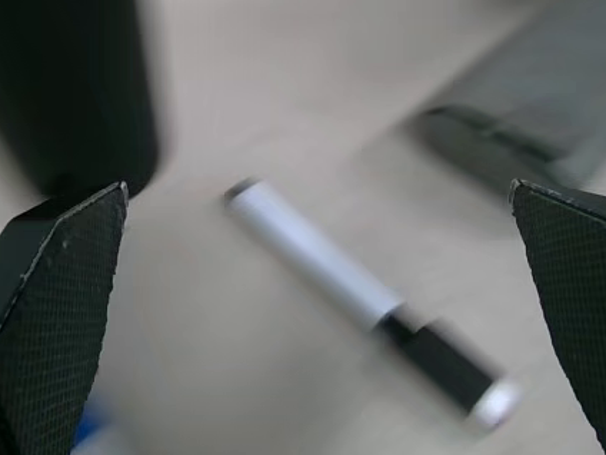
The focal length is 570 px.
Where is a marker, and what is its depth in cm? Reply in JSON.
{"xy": [488, 398], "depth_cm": 15.2}
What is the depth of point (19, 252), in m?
0.069
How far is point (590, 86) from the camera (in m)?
0.208
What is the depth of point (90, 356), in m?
0.083
